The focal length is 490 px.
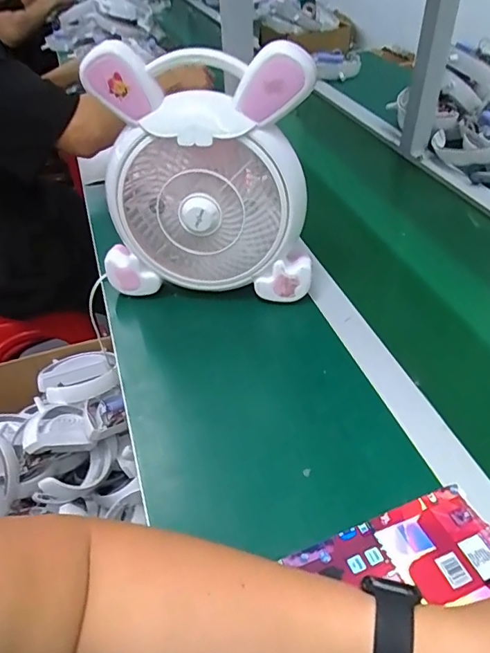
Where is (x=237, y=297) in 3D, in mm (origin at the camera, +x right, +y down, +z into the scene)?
(-10, -36, 614)

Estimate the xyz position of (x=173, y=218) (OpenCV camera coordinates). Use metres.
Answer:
(-0.083, -0.125, 0.568)

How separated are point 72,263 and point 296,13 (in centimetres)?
82.4

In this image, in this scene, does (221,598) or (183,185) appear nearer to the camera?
(221,598)

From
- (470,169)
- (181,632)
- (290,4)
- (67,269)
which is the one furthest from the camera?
(290,4)

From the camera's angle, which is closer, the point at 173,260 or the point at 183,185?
the point at 183,185

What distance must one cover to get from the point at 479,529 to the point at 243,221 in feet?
1.198

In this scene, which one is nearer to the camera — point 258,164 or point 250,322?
point 258,164

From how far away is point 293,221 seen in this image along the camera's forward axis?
0.542m

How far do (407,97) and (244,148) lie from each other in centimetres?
50.4

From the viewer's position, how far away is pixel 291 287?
58.3cm

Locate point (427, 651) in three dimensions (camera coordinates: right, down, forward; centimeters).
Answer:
(10.4, 18.6, 27.9)

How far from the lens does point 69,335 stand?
1.127 meters

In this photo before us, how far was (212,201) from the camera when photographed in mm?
511

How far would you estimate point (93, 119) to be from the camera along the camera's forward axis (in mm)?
724

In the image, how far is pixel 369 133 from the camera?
2.827 ft

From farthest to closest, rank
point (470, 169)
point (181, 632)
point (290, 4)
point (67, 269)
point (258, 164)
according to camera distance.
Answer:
point (290, 4), point (67, 269), point (470, 169), point (258, 164), point (181, 632)

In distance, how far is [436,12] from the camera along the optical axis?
73.6 centimetres

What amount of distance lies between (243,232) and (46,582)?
0.384 meters

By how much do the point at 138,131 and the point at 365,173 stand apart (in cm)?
54.3

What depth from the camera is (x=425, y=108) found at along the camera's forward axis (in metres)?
0.841

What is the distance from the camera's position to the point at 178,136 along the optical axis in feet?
1.594

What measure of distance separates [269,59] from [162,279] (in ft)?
0.910
